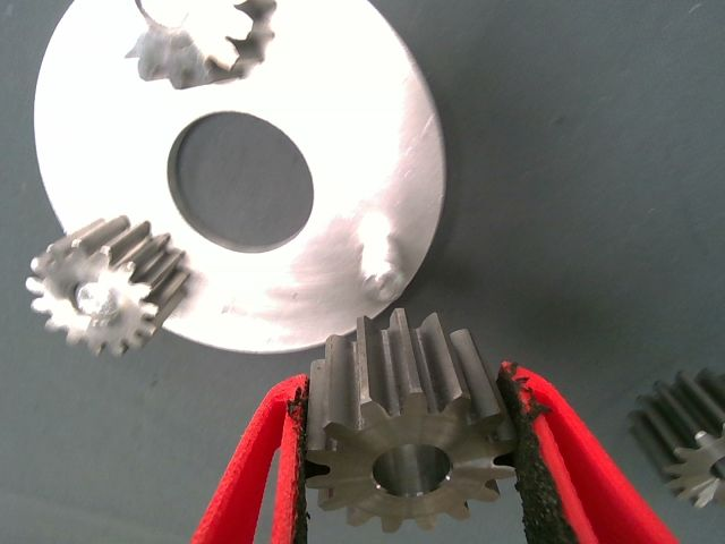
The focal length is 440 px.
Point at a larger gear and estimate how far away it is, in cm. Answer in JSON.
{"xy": [409, 425], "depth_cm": 8.0}
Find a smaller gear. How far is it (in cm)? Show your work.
Location: (109, 282)
Edge pixels: (55, 330), (167, 235)
Size in the image = sqrt((167 - 55)**2 + (330 - 235)**2) = 147 px
Physical size ~ 4.7 cm
Distance = focal length * physical size / size in the image = 440 * 4.7 / 147 = 14.1 cm
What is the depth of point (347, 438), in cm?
8.0
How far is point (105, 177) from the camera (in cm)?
14.8
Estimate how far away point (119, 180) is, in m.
0.148
